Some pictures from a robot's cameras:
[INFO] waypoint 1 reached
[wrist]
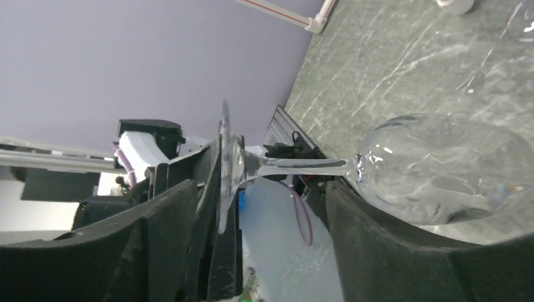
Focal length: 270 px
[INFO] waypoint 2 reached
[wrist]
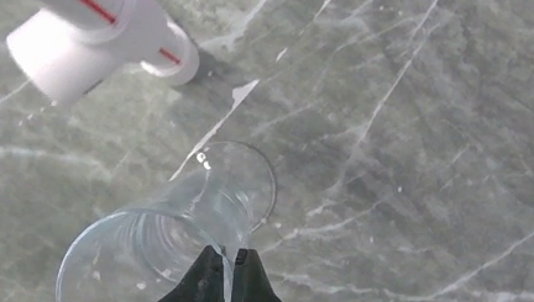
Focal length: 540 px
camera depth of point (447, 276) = 14.8 in
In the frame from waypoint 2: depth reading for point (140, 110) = 15.2 in
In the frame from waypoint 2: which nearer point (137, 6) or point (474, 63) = point (137, 6)
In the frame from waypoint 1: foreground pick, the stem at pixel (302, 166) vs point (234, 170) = point (234, 170)
